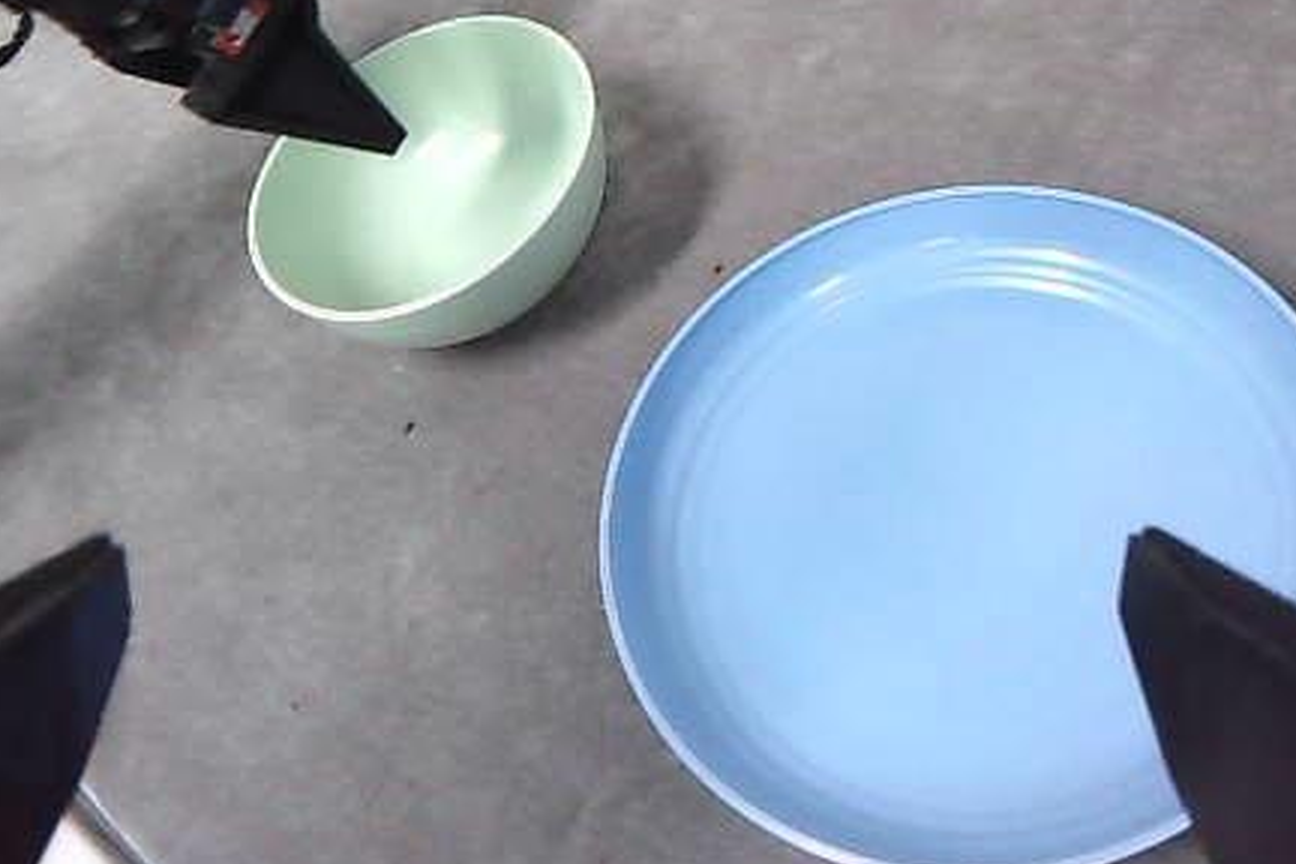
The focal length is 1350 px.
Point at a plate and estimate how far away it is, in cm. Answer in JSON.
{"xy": [991, 529], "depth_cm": 36.9}
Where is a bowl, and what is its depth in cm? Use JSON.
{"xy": [436, 178], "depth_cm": 53.6}
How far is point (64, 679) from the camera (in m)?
0.11
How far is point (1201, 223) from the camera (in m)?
0.41
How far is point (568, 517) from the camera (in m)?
0.43
